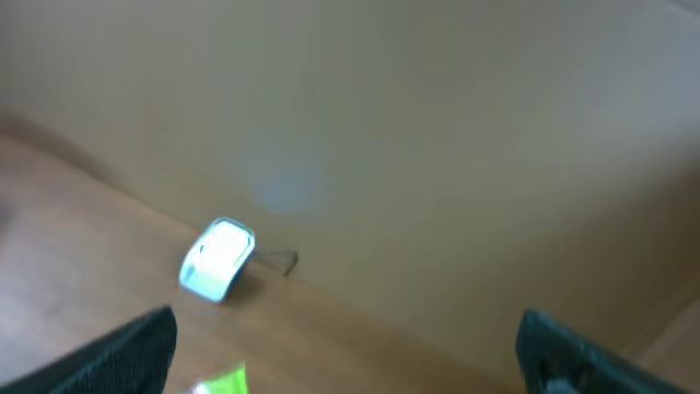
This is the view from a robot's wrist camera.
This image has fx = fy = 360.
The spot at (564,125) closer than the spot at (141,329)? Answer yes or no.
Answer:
no
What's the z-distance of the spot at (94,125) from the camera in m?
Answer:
0.776 m
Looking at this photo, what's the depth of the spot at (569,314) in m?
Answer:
0.681 m
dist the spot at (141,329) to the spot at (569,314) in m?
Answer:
0.794 m
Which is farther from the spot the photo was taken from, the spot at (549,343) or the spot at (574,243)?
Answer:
the spot at (574,243)
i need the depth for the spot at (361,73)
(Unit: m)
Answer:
0.629 m
